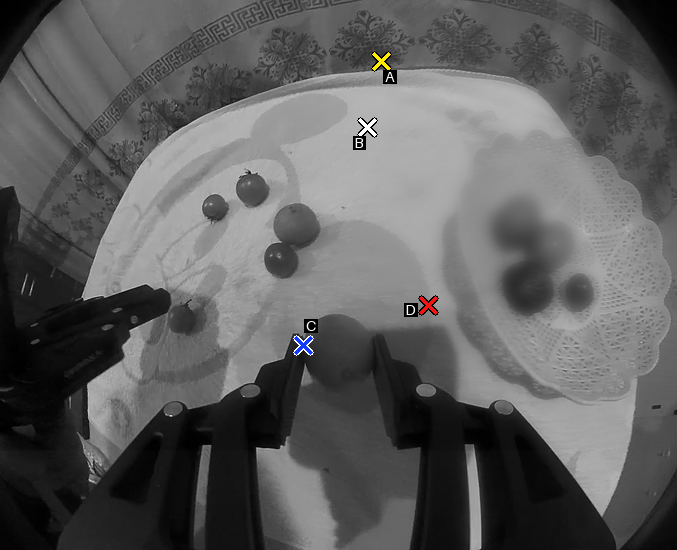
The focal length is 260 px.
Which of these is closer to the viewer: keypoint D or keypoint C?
Keypoint C
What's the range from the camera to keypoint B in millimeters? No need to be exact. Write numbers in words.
Two hundred seventy-two millimetres
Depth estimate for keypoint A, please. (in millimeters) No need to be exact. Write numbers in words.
Three hundred forty-four millimetres
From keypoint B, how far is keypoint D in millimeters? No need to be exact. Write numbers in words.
Two hundred twenty-one millimetres
